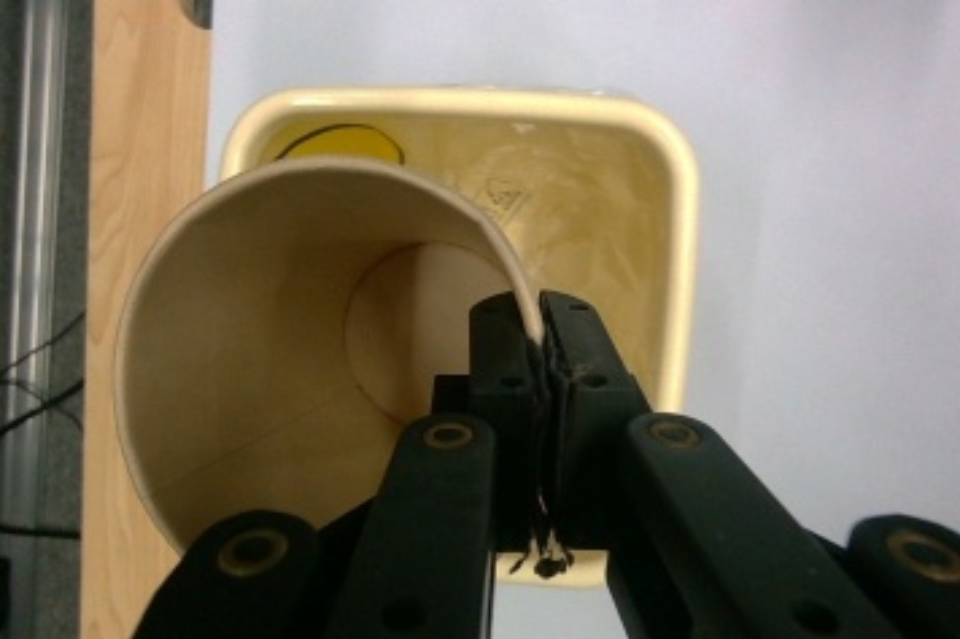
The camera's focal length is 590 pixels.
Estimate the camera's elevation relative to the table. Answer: approx. 33.3 centimeters
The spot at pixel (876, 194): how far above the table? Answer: approx. 0.0 centimeters
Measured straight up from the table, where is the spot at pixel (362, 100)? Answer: approx. 14.4 centimeters
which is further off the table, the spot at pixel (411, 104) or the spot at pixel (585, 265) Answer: the spot at pixel (411, 104)
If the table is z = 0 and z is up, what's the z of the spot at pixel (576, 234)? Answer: approx. 2.4 centimeters
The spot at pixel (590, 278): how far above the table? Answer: approx. 1.7 centimeters
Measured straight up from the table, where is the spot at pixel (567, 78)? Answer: approx. 0.0 centimeters
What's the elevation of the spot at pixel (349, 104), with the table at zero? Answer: approx. 14.3 centimeters
